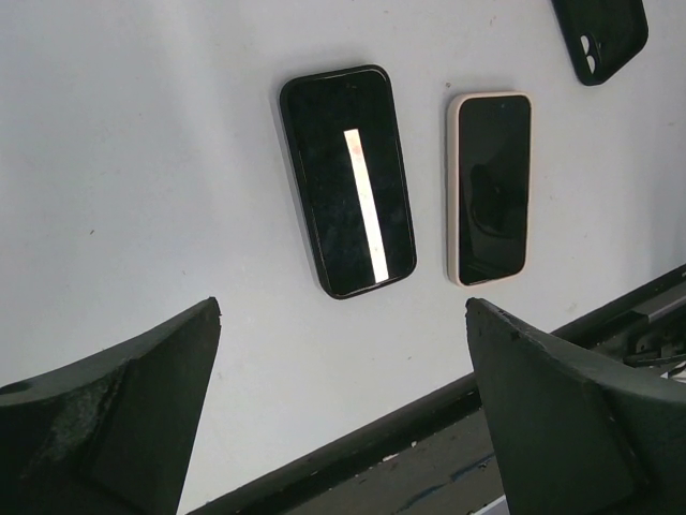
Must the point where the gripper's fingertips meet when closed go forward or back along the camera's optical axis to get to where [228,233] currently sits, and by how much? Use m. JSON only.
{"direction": "forward", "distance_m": 0.120}

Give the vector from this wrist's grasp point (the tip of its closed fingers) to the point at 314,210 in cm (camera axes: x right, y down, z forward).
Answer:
(-1.9, -5.1, 12.9)

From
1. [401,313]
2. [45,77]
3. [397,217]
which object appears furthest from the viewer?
[401,313]

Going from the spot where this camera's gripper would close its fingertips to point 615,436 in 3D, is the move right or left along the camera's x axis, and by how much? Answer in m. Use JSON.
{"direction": "right", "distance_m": 0.046}

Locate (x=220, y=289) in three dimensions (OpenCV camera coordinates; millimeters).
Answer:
(-83, 19, 276)

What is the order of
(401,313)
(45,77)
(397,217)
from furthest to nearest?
1. (401,313)
2. (397,217)
3. (45,77)

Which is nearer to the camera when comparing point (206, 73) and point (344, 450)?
point (206, 73)

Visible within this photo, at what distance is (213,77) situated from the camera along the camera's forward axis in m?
0.245

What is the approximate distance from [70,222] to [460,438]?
0.362m

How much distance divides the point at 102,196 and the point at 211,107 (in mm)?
81

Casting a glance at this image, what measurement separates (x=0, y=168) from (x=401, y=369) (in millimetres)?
298

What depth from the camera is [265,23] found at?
0.815 feet

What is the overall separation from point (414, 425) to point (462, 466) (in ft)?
0.256

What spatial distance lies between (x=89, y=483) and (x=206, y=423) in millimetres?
238

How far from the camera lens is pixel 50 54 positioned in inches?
8.40

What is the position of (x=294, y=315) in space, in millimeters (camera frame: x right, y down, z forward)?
(-38, 40, 301)

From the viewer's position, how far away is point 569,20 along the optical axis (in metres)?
0.327

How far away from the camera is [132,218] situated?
0.246 m

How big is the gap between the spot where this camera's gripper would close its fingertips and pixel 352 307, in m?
0.170

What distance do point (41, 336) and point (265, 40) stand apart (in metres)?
0.219

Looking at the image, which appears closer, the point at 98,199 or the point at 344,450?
the point at 98,199

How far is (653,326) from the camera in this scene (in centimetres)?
46.4

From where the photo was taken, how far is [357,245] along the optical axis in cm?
29.6

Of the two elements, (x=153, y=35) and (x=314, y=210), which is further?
(x=314, y=210)

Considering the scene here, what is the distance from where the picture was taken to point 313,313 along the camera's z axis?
30.7 cm

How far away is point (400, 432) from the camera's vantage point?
37.2 centimetres

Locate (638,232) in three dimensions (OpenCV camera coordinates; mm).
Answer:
(300, -29, 427)
